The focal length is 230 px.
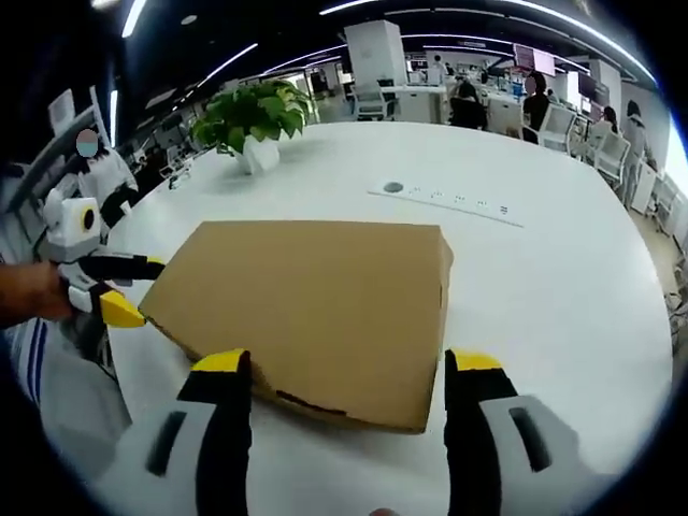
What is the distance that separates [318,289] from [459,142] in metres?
0.675

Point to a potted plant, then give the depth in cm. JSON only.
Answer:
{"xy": [257, 125], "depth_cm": 50.5}

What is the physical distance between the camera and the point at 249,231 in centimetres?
21.9

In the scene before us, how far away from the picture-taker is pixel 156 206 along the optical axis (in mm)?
759

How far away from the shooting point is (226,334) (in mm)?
131

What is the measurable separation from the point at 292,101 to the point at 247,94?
5.49 inches

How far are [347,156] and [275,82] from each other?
0.317 metres

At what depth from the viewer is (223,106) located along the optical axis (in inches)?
17.23

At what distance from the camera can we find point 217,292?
161 mm

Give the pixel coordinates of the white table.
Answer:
(548, 268)

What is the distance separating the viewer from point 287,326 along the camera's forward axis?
0.424 ft

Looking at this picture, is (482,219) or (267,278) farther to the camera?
(482,219)

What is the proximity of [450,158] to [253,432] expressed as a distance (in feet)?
2.091

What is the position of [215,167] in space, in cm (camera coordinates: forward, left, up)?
(90.7, 62.3, 42.1)

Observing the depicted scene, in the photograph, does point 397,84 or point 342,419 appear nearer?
point 342,419

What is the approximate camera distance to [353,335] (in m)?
0.119

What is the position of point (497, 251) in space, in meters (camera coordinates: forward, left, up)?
(0.260, -0.208, 0.005)

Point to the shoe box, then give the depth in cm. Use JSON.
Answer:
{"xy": [312, 306], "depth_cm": 13.7}

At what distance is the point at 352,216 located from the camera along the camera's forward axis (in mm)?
371

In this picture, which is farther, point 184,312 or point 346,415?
point 184,312
